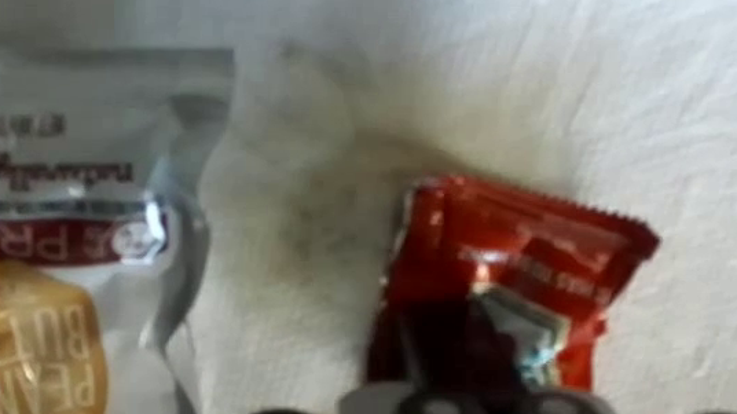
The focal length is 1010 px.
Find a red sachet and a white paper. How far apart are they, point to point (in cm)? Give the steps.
Red sachet: at (517, 255), depth ≈ 15.5 cm
White paper: at (627, 32), depth ≈ 15.0 cm
Offset in the image plane ≈ 3.6 cm
Depth offset = 15.5 − 15.0 = 0.5 cm
Distance = √(offset in the image plane² + depth offset²) = √(3.6² + 0.5²) = 3.6 cm
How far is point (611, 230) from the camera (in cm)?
15.4
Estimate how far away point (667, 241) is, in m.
0.164
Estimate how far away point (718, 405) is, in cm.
17.3
